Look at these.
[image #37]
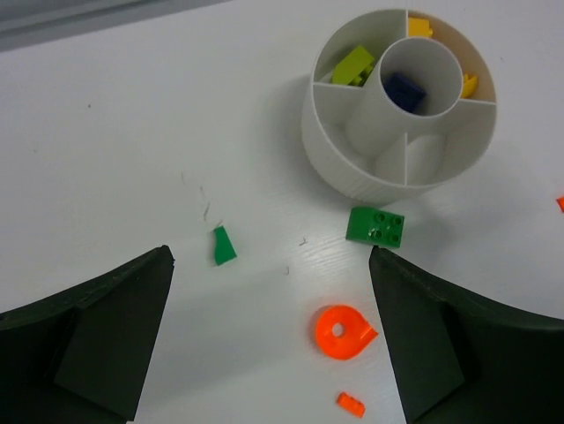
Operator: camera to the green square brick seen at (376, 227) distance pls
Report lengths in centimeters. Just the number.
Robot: 32.4
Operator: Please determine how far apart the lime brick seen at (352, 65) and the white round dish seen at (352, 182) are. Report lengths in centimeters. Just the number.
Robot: 10.6
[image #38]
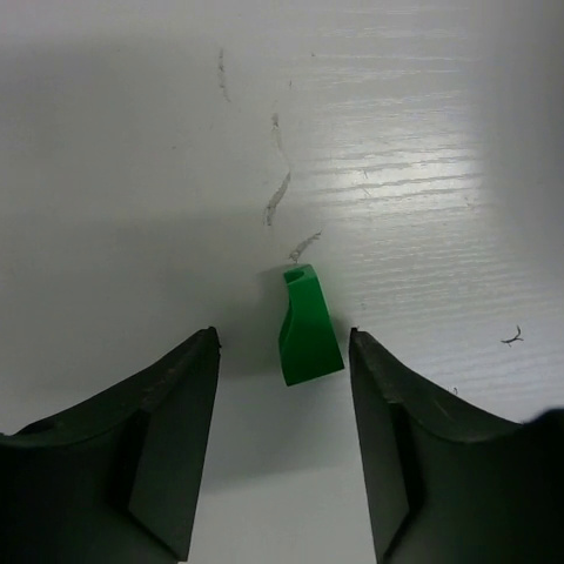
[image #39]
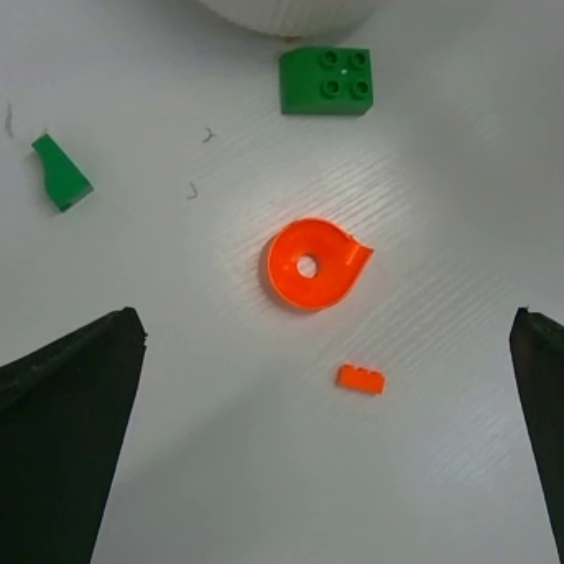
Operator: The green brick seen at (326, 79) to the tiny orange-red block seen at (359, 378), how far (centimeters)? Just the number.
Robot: 15.9
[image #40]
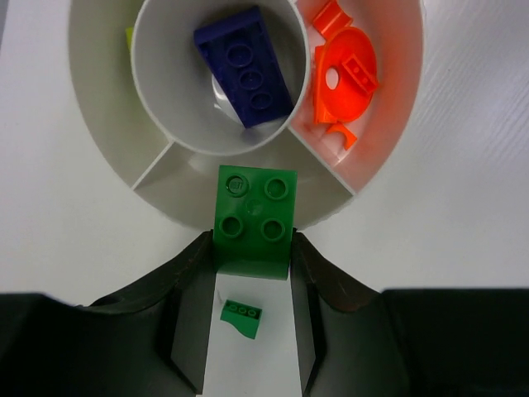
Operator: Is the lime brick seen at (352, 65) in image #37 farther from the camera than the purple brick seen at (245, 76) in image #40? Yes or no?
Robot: yes
